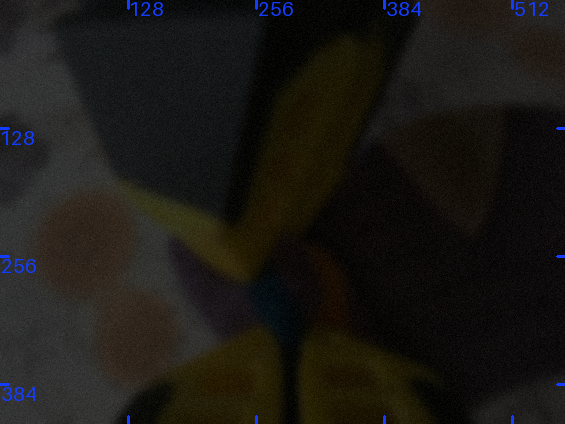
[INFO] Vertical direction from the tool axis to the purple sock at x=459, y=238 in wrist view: up
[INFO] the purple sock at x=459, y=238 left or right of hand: right
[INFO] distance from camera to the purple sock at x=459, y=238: 0.103 m
